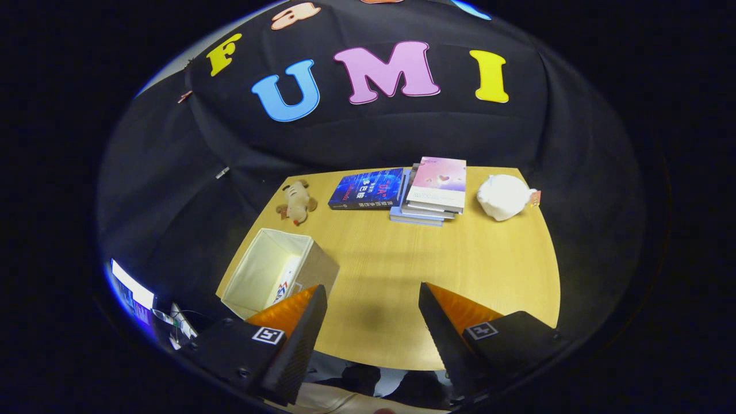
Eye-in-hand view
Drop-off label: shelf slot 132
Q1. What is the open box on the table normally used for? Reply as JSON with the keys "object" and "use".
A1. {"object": "open box", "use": "storing and organising small items"}

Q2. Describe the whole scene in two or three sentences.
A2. A light wooden table holds a pale open box, some books, a small brown and white plush toy and a soft white item. Behind it hangs black fabric decorated with colourful letters. Two gripper jaws with orange inner parts reach in from the bottom of the view.

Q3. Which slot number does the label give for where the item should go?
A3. Shelf slot 132

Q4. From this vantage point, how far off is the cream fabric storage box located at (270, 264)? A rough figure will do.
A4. The distance from the camera to the cream fabric storage box located at (270, 264) is 505 mm.

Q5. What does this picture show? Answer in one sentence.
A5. It shows a robot gripper's wide-angle view of a wooden table with books, a box and soft items in front of a black cloth with colourful letters.

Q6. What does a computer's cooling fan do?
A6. It moves air through the computer to carry heat away from its parts.

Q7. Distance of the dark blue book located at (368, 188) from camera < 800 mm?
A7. yes

